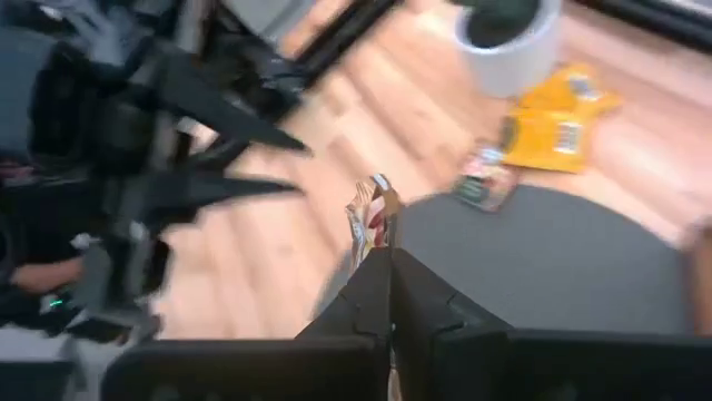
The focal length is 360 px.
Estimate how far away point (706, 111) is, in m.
0.297
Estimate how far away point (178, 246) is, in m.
0.617
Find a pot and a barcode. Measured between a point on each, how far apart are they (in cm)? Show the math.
Pot: at (513, 66), depth ≈ 35.6 cm
Barcode: at (570, 129), depth ≈ 34.0 cm
Difference across the image ≈ 8.1 cm
Depth difference = 35.6 - 34.0 = 1.6 cm
Straight-line distance = √(difference across the image² + depth difference²) = √(8.1² + 1.6²) = 8.3 cm
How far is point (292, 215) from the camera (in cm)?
50.2
